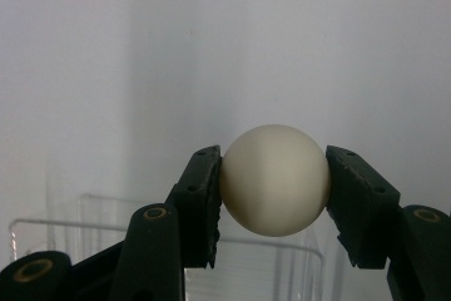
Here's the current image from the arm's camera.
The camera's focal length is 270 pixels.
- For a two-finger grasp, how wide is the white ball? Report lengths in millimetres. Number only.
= 33
